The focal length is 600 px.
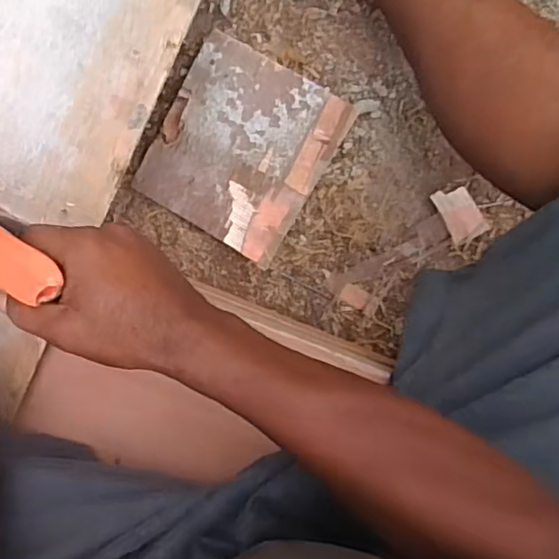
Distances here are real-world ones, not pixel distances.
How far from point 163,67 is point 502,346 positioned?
34.1cm

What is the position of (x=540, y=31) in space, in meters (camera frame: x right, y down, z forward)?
(0.204, -0.199, 0.502)

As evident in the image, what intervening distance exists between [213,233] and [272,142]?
0.389 ft

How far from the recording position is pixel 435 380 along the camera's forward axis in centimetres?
50.6

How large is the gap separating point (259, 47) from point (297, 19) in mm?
52

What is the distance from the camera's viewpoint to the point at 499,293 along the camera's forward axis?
48.9 centimetres

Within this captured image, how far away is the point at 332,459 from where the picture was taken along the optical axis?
1.050 ft

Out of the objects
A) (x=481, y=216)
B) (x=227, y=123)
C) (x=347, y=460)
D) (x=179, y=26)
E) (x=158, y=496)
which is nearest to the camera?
(x=347, y=460)

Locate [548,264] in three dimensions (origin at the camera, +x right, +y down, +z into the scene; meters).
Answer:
(0.188, -0.012, 0.458)

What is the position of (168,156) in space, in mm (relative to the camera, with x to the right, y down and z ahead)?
(-124, -136, 642)

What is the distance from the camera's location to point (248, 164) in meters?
0.651

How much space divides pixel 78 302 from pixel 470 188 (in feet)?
1.715

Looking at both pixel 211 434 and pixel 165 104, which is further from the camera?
pixel 165 104

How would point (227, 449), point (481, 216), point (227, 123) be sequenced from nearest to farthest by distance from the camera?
point (227, 449), point (227, 123), point (481, 216)

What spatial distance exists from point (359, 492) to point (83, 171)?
1.088ft

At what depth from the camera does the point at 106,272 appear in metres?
0.327

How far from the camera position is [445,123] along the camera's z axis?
1.855 feet

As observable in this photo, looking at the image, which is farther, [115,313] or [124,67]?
[124,67]

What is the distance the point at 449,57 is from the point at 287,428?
38.8 centimetres

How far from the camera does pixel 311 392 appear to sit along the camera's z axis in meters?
0.328

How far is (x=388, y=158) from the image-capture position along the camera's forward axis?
2.291 feet

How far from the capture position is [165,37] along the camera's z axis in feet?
1.553

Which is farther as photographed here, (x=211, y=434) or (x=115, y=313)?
(x=211, y=434)
